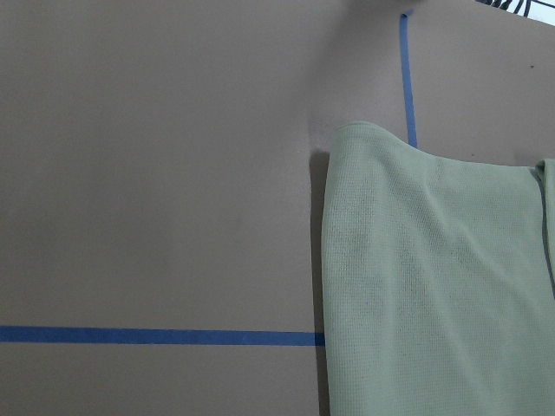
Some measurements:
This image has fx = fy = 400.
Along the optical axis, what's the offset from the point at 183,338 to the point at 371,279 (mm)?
49 mm, approximately.
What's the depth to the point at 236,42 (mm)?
Roughly 368 mm from the viewpoint.
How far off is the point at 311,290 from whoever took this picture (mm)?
About 324 mm from the camera.
